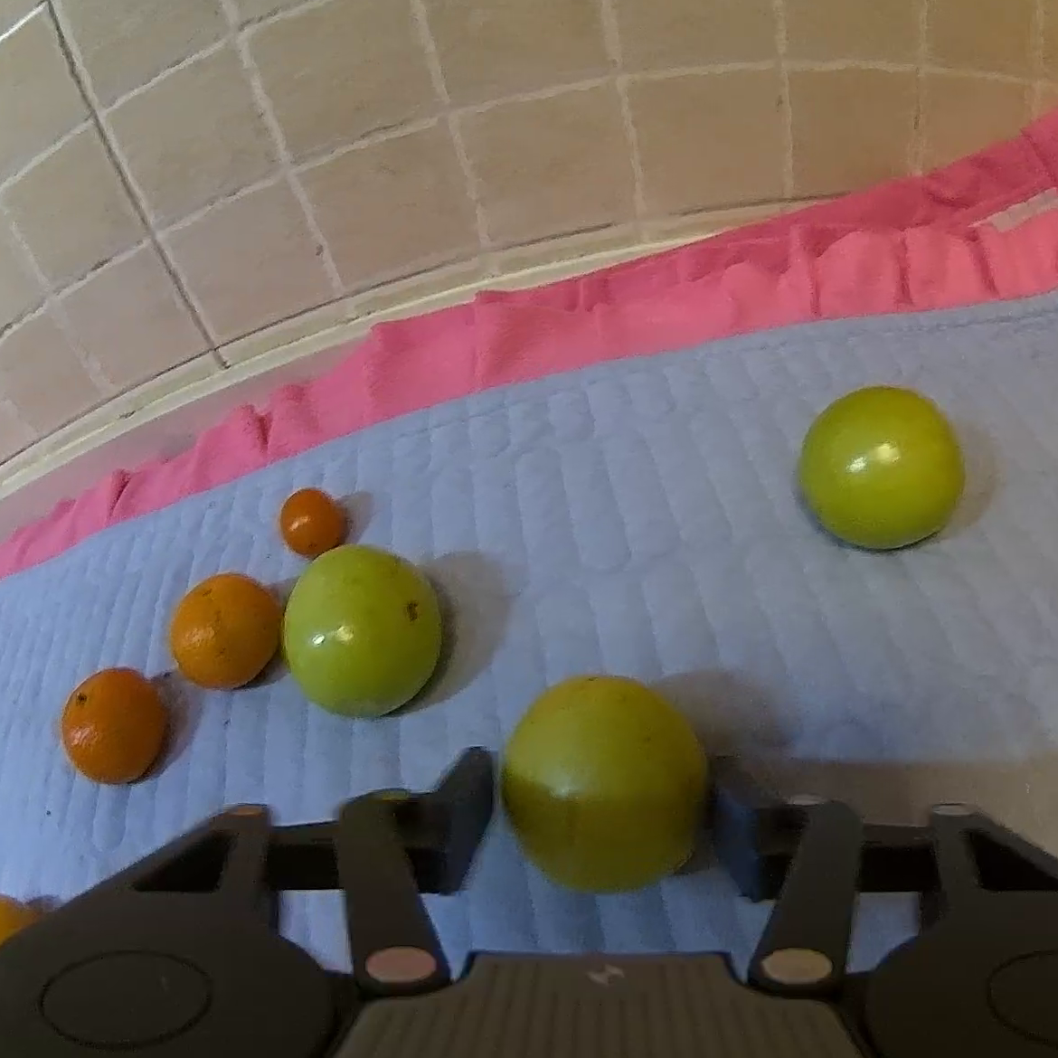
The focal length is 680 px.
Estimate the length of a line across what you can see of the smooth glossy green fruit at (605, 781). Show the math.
Real size ≈ 4.3 cm
Endpoints: (605, 676), (605, 893)
Size in the image = 893 - 676 = 217 px
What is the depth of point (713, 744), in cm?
17.1
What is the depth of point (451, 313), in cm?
28.9
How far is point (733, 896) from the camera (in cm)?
14.8
